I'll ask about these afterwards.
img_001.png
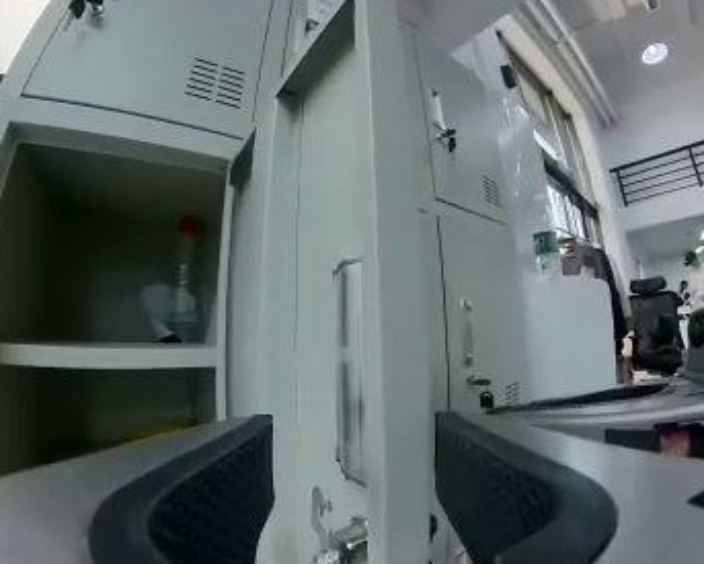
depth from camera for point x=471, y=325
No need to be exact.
roughly 52 cm

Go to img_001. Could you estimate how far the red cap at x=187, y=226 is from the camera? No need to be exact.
roughly 54 cm

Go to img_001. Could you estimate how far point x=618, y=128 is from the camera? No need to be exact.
roughly 452 cm

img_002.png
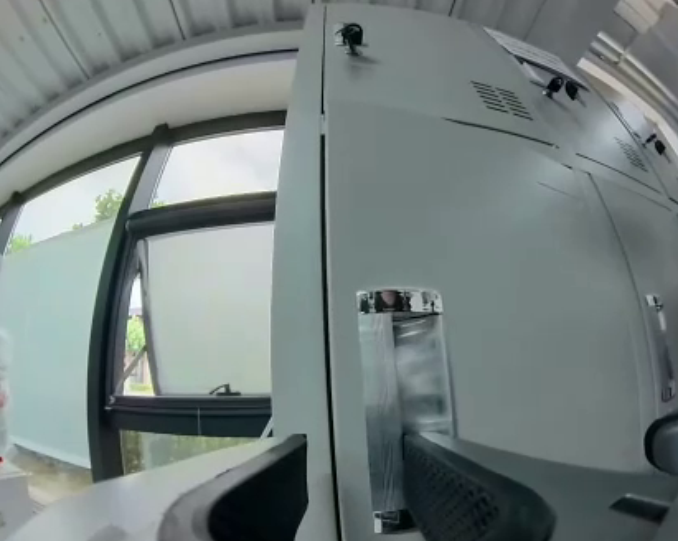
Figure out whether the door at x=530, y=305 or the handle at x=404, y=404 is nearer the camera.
the handle

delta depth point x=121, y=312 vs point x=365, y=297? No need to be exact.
roughly 74 cm

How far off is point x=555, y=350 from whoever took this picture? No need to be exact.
roughly 11 cm

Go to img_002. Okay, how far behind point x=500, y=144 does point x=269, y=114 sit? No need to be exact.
roughly 116 cm

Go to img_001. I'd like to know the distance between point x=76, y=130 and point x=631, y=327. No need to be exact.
roughly 321 cm

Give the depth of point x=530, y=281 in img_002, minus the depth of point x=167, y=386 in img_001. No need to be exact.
-43 cm

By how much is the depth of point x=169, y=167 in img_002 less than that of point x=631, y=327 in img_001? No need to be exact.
81 cm

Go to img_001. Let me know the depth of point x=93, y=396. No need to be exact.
roughly 47 cm

